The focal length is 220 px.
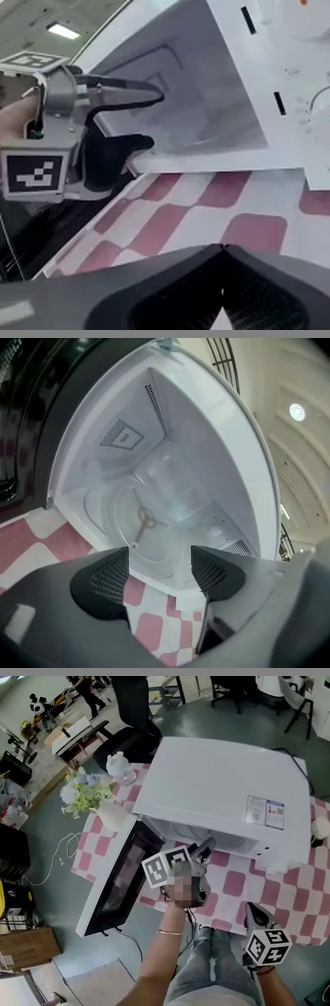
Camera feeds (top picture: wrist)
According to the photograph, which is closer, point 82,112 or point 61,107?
point 61,107

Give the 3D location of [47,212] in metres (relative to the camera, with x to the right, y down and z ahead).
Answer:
(-0.208, 0.083, 0.382)

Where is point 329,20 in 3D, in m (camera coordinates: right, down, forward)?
(0.081, -0.076, 0.077)

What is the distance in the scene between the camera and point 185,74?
1.752 feet

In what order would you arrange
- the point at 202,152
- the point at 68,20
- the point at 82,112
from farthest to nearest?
the point at 68,20 > the point at 202,152 > the point at 82,112

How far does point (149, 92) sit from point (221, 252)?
20.0 centimetres

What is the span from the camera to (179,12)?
0.204m

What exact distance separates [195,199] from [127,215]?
0.437ft

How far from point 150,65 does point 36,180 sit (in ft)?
1.261

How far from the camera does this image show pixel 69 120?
0.200 m

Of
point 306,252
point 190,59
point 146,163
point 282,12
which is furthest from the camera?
point 190,59

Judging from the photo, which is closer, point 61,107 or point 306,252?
point 306,252

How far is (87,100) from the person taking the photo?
0.227 meters

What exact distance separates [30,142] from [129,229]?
222mm

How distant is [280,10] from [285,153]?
153mm

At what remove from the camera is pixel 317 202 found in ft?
0.603

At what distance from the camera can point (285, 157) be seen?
0.210 metres

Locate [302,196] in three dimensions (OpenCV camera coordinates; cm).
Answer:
(14.3, 3.7, 20.2)

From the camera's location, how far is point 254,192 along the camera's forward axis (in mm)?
253

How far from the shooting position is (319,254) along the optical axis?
0.148m

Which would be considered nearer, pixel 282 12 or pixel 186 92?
pixel 282 12

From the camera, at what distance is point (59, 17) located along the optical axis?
9.875 feet

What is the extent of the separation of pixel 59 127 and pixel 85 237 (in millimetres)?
277
